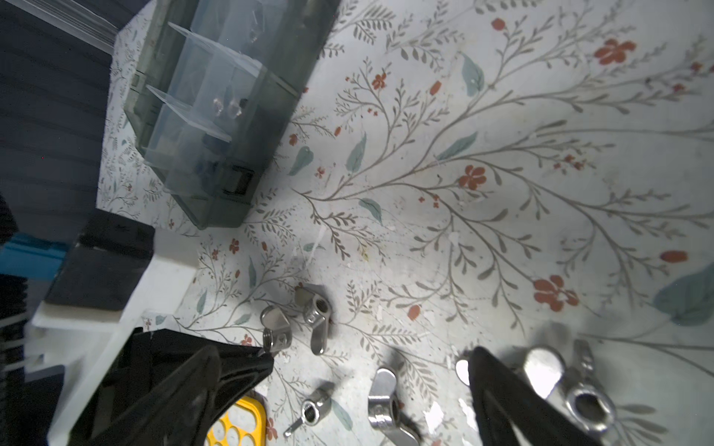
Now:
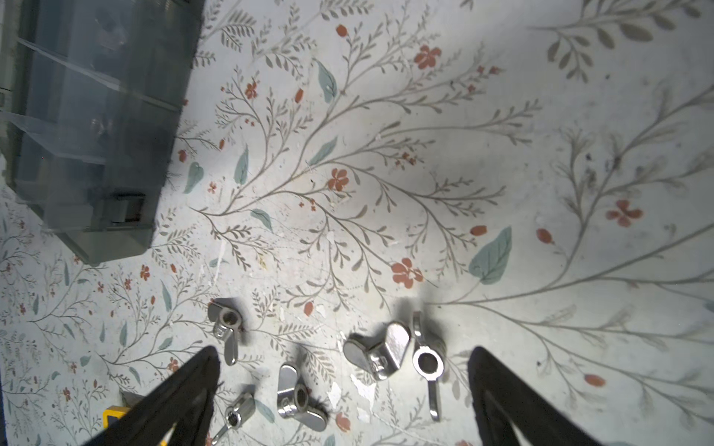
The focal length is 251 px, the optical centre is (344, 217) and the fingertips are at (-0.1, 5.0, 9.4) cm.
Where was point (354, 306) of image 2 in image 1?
[475, 319]
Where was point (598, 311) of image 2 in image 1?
out of view
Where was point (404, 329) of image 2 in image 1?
[557, 359]
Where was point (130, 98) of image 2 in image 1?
[267, 79]
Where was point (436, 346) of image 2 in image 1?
[599, 390]
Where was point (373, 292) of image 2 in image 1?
[504, 308]
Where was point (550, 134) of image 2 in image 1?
out of view
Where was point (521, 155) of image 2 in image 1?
out of view
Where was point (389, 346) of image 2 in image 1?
[530, 375]
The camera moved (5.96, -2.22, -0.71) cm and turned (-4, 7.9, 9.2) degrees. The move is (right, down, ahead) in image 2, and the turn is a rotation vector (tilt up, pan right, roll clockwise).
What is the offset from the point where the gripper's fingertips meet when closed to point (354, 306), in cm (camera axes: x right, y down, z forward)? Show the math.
Same point in image 1: (475, 319)
Lens distortion: small
Without the rotation = (475, 319) rotated by (4, -7.9, -9.2) degrees = (443, 276)
Disparity in x = 443 - 354 = 89 px
Pixels from centre = 443 - 344 = 99 px
Depth = (focal length * move right - pixels from centre * move ahead) / disparity = (251 * 5.96 - 99 * (-0.71)) / 89 = (1495.96 - (-70.29)) / 89 = 1566.25 / 89 = 17.6 cm
Right of the camera: about 0.8 cm
Down from the camera: about 5.8 cm
Offset = (right, down, depth) - fingertips = (0.8, 5.8, 17.6) - (-0.1, 5.0, 9.4) = (0.9, 0.8, 8.2) cm
Would the fingertips close on that exact spot? no
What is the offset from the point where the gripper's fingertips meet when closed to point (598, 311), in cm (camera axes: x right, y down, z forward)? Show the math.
Same point in image 1: out of view, so can't triangulate
Depth by eye: about 12.5 cm
Right of the camera: about 12.7 cm
Down from the camera: about 4.4 cm
Offset = (right, down, depth) - fingertips = (12.7, 4.4, 12.5) - (-0.1, 5.0, 9.4) = (12.8, -0.6, 3.1) cm
Would the fingertips close on that exact spot? no
